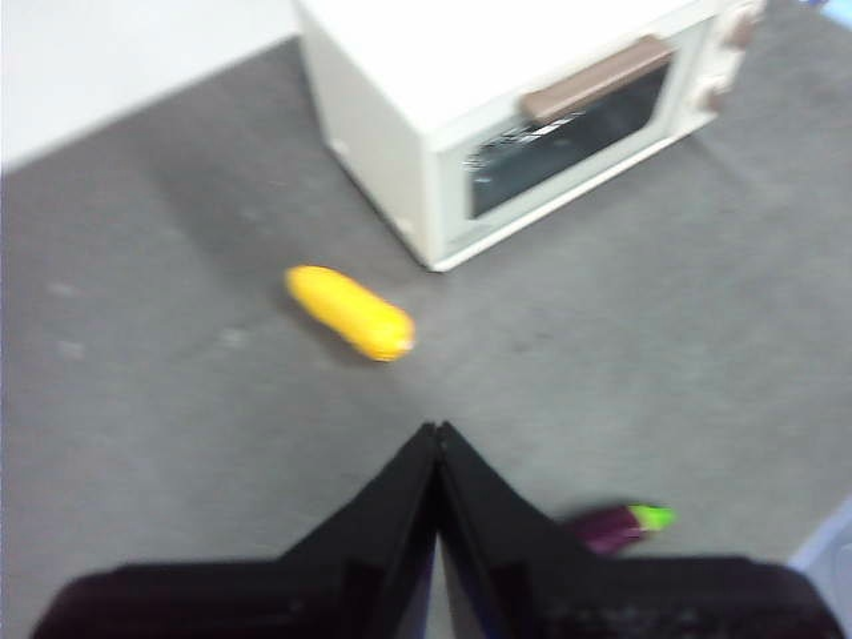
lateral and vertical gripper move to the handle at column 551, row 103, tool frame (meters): 0.081 right / 0.065 up
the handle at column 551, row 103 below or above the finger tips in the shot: above
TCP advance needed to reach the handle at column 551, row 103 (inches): 13.9
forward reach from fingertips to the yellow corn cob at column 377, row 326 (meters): 0.379
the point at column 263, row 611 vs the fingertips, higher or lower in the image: lower
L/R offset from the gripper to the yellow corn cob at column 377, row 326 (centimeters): 5.2 left
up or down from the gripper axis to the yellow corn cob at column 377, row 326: down
